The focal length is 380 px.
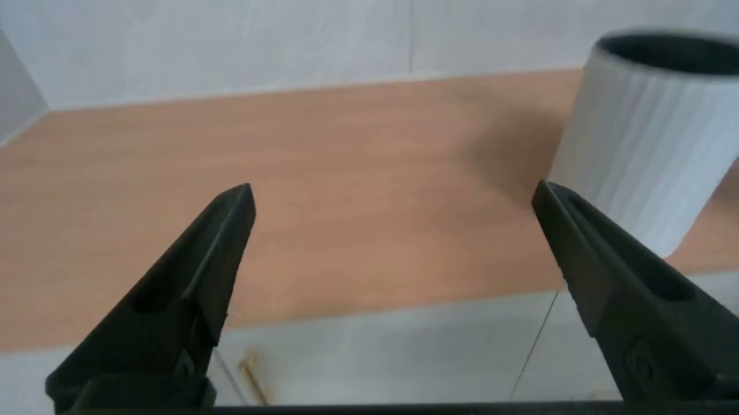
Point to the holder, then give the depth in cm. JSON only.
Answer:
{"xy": [652, 127], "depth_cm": 32.2}

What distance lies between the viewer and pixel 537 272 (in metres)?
0.396

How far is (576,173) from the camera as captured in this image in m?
0.403

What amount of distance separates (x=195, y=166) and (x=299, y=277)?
29.1cm

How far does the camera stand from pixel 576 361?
568mm

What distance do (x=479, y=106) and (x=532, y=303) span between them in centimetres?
42.2

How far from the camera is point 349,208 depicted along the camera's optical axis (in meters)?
0.485

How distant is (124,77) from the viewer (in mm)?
742

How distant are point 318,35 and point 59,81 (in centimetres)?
51.6

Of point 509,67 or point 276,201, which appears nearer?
point 276,201

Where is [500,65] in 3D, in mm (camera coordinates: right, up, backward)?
(289, 326, -835)

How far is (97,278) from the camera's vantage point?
15.93 inches

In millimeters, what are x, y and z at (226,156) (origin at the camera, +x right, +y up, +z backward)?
(-226, 87, -591)

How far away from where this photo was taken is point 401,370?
1.600 feet

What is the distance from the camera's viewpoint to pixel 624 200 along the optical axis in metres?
0.368

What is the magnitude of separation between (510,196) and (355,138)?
0.874 feet

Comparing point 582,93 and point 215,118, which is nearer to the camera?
point 582,93
